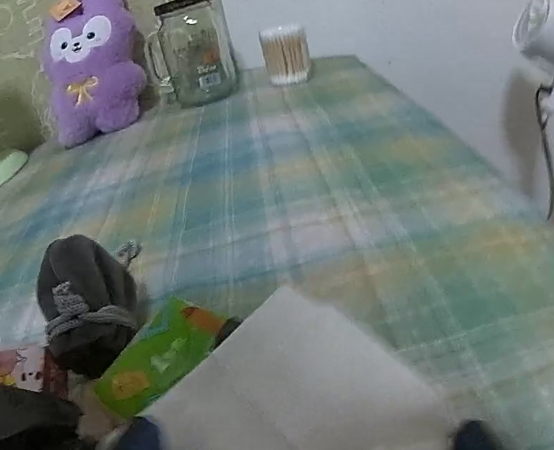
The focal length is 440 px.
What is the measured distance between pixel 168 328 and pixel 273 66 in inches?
17.26

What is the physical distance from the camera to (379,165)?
0.966 feet

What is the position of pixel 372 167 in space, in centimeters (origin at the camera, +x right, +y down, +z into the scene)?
(6.4, -4.0, 29.2)

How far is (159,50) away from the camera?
0.586 meters

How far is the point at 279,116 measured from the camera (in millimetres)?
424

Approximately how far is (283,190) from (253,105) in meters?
0.215

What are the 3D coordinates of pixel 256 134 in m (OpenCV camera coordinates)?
(-0.019, -0.083, 0.394)

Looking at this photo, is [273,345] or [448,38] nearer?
[273,345]

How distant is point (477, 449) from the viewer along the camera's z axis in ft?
0.264

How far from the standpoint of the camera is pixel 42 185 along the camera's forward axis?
45.1 cm

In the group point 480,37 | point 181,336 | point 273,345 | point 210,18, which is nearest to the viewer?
point 273,345

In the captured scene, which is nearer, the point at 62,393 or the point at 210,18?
the point at 62,393

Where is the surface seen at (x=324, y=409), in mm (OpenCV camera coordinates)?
(12, 46, 102)

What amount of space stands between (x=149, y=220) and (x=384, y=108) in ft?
0.769

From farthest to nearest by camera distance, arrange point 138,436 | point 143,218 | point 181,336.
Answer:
1. point 143,218
2. point 181,336
3. point 138,436

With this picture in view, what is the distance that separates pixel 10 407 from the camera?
0.111 m

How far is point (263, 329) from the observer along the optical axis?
0.415 feet

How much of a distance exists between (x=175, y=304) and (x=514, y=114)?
74.2cm

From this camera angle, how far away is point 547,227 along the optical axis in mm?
204

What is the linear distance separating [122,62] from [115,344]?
46.4 cm

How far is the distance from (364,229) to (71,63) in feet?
1.546

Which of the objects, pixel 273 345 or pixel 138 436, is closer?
pixel 138 436

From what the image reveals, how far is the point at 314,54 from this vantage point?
0.627 m
